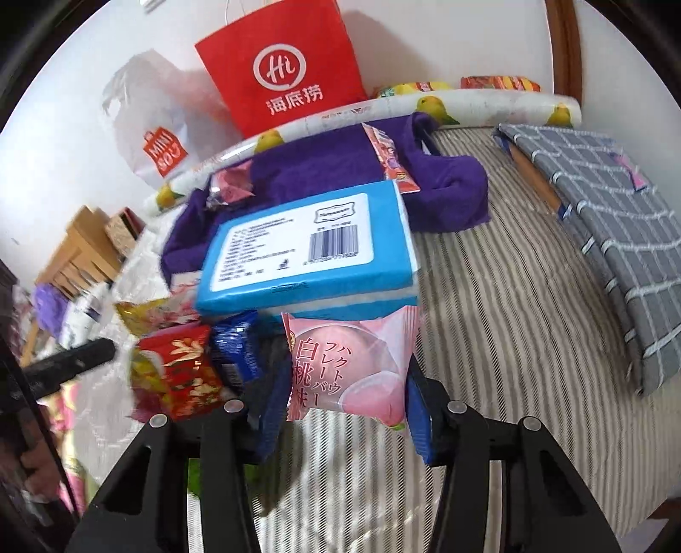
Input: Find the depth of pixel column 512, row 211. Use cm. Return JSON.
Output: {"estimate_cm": 20.8}
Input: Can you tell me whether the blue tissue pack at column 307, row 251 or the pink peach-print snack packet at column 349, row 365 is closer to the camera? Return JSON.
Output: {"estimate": "pink peach-print snack packet"}
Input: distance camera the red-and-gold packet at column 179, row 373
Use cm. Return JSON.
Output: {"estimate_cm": 13.8}
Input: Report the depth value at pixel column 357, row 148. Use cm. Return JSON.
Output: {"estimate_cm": 32.8}
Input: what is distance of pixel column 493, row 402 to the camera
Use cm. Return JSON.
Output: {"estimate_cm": 13.0}
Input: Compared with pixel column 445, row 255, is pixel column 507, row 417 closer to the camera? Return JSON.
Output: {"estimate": true}
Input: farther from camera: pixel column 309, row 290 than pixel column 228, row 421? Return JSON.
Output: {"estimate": true}
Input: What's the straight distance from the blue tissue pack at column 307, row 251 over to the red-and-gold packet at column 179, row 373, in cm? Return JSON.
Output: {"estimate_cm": 11.5}
